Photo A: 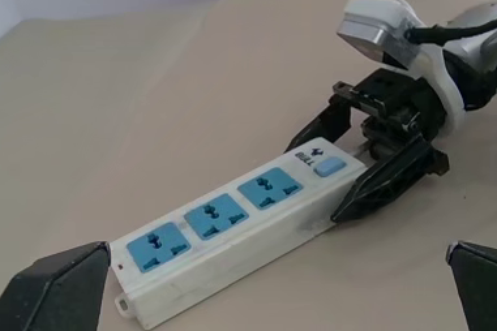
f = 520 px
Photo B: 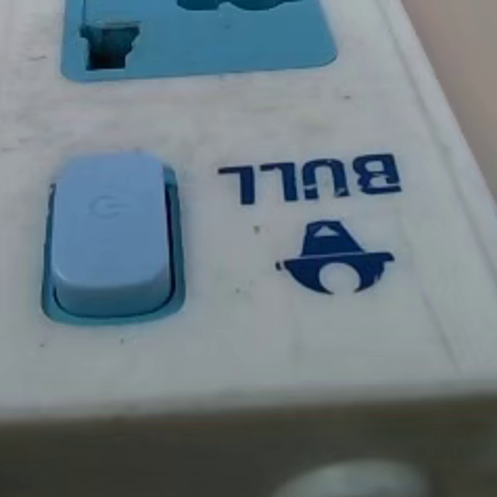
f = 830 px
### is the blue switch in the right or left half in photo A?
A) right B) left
A

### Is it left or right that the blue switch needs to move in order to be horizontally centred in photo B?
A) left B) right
B

